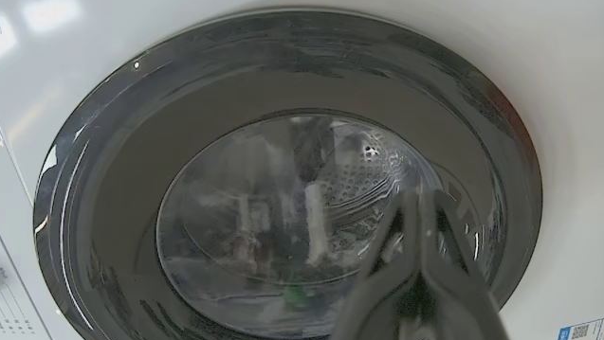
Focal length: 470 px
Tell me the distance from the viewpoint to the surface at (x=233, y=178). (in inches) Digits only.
20.0
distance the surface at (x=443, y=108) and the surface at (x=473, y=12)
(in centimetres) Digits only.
9.5
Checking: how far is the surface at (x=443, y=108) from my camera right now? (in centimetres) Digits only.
42.7
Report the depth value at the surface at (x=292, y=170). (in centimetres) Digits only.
51.0
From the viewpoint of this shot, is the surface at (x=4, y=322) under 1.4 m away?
Yes
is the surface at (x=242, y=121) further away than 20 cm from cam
Yes
